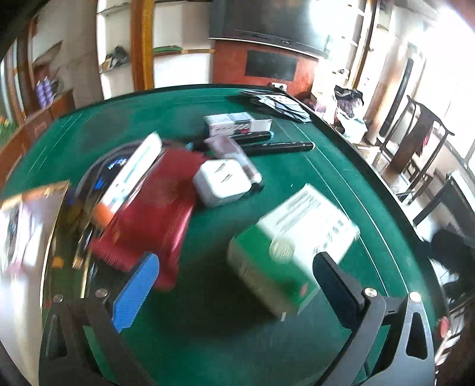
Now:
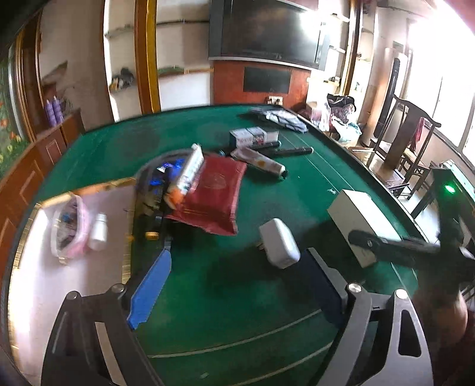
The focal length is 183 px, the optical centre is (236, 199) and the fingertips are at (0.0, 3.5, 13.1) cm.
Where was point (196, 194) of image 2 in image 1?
[132, 211]
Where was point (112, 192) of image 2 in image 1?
[53, 198]
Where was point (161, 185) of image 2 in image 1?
[101, 191]
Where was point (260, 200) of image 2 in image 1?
[227, 222]
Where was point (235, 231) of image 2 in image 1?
[175, 277]
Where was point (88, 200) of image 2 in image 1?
[30, 208]
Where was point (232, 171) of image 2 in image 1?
[190, 174]
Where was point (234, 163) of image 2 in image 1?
[197, 162]
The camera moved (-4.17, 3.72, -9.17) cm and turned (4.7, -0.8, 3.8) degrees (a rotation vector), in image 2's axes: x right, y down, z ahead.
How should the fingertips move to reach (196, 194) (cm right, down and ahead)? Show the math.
Same point in image 1: (132, 211)
Lens distortion: too large to triangulate
Estimated depth ≈ 24.5 cm
Right of the camera = (x - centre x) · depth / focal length = (196 - 236) · 24.5 / 183 = -5.4 cm
Down from the camera = (y - centre y) · depth / focal length = (194 - 199) · 24.5 / 183 = -0.7 cm
Offset = (right, down, depth) - fingertips = (-5.4, -0.7, 24.5) - (0.0, 3.5, 13.1) = (-5.4, -4.2, 11.4) cm
Would closing now pinch that exact spot? no
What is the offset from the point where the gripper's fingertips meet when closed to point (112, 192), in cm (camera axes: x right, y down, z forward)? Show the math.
Same point in image 1: (53, 198)
Lens distortion: too large to triangulate
Estimated depth ≈ 23.5 cm
Right of the camera ≈ -19.2 cm
Down from the camera ≈ -1.0 cm
Offset = (right, down, depth) - fingertips = (-19.2, -1.0, 23.5) - (0.0, 3.5, 13.1) = (-19.2, -4.5, 10.4) cm
Would closing now pinch that exact spot? no
